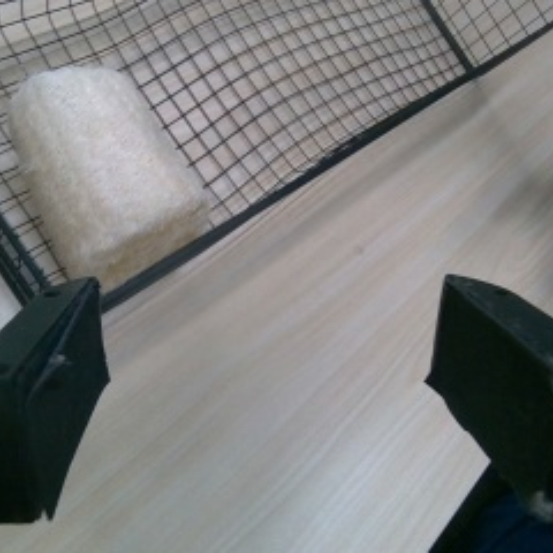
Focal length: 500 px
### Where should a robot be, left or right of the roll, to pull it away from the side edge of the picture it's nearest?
right

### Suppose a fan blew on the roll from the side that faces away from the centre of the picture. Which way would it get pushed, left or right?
right

